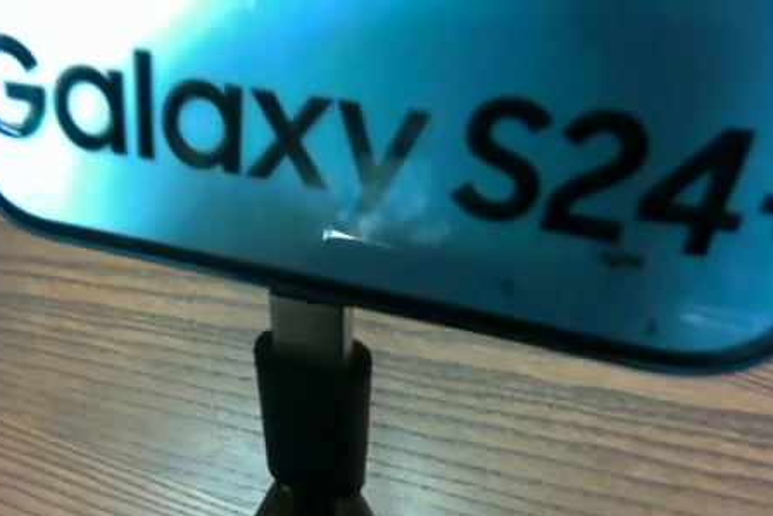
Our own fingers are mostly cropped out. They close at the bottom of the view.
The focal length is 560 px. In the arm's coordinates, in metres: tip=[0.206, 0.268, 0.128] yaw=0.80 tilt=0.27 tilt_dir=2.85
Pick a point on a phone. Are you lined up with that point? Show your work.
Phone: pixel (573, 175)
Going straight down, the gripper lands at: (373, 330)
Error right in the image ≈ 0.023 m
Error up in the image ≈ 0.055 m
Image right, in the arm's axes = (cos(yaw), sin(yaw)) = (cos(0.80), sin(0.80)) = (0.697, 0.717)
Image up, in the arm's axes = (-sin(yaw), cos(yaw)) = (-0.717, 0.697)
Move = error right * image right + error up * image up = 0.023 * (0.697, 0.717) + 0.055 * (-0.717, 0.697) = (-0.023, 0.055) m
Goal = tip + move = (0.206, 0.268) + (-0.023, 0.055) = (0.183, 0.323) m
Length of the move = sqrt((-0.023)^2 + 0.055^2) = 0.060 m
Lined up (within 0.02 m)? 0.060 >= 0.02, so no
